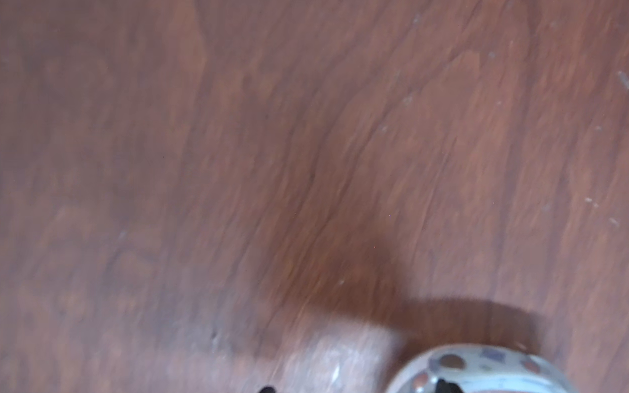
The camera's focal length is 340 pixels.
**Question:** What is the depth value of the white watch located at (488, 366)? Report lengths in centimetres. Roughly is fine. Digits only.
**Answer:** 10

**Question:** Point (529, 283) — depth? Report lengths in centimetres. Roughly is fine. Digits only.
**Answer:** 10

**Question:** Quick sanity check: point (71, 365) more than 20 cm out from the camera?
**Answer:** Nope

